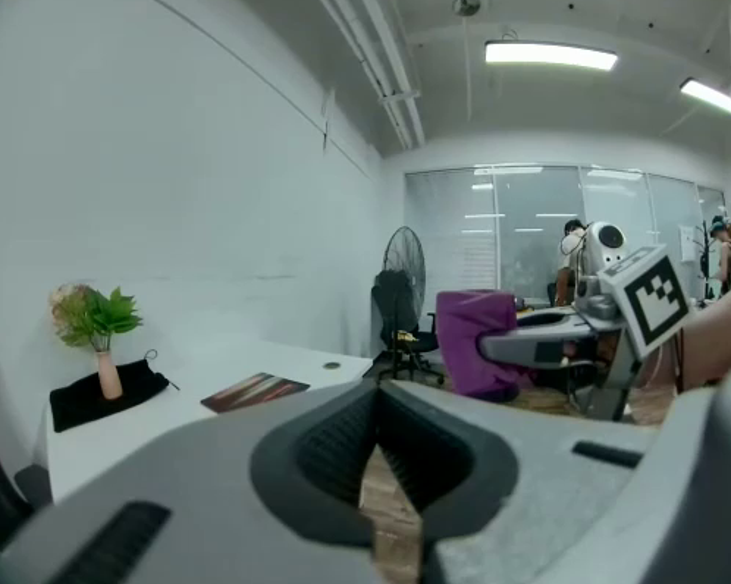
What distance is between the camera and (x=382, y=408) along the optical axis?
0.102 m

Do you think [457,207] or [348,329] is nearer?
[348,329]

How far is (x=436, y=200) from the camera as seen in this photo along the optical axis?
2.399 metres

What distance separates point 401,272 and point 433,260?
3.538 feet

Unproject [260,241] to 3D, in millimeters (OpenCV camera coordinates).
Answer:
(-525, -245, 1036)

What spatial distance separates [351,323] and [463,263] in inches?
55.85

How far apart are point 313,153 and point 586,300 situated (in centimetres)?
164.0

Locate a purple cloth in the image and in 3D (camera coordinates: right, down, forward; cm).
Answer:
[470, 339], at (9.5, 4.5, 18.8)

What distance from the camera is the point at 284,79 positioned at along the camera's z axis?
0.974m

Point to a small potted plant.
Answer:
(99, 330)

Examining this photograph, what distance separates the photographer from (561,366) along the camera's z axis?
5.59 inches

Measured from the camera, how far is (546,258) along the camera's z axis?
195.3 cm

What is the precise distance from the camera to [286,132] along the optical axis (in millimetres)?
1093

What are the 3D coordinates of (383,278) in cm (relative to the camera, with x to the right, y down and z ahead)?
(13.2, -10.1, 159.5)

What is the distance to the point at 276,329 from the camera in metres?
1.164

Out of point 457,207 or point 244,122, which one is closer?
point 244,122

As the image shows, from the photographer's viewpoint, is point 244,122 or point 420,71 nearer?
point 244,122

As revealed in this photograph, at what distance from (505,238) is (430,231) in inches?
33.95

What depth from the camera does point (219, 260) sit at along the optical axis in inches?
33.11
